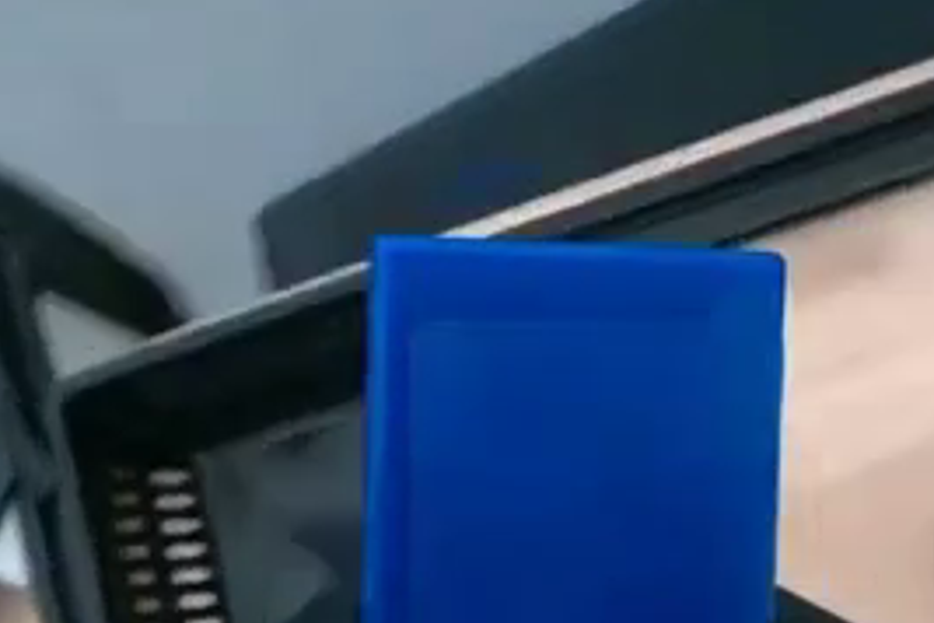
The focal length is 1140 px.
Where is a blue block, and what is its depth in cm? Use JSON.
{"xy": [575, 362], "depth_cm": 9.3}
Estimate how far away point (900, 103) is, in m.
0.274
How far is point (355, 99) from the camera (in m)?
1.240
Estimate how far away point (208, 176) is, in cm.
126.5
